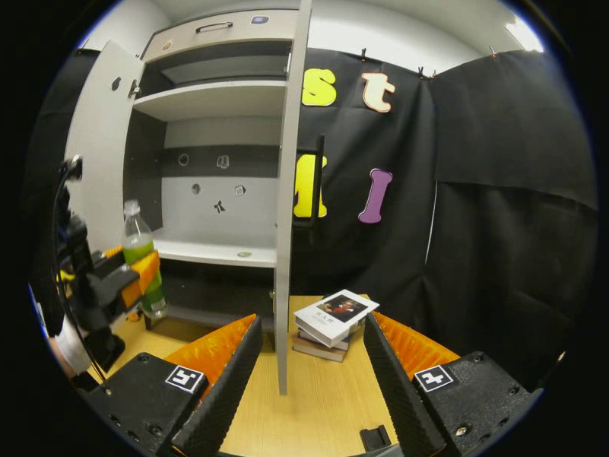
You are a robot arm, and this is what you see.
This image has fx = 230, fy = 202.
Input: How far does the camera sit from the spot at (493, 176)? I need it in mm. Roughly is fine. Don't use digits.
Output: six hundred seventy-four millimetres
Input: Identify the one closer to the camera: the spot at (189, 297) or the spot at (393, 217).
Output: the spot at (189, 297)
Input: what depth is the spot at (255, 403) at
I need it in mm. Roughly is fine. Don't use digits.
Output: three hundred forty-eight millimetres
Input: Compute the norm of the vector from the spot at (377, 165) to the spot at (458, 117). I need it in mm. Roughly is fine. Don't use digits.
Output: five hundred sixty-four millimetres
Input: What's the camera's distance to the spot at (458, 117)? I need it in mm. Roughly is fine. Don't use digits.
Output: seven hundred ninety-one millimetres
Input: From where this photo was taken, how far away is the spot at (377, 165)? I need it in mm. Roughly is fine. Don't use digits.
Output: one thousand twenty-four millimetres
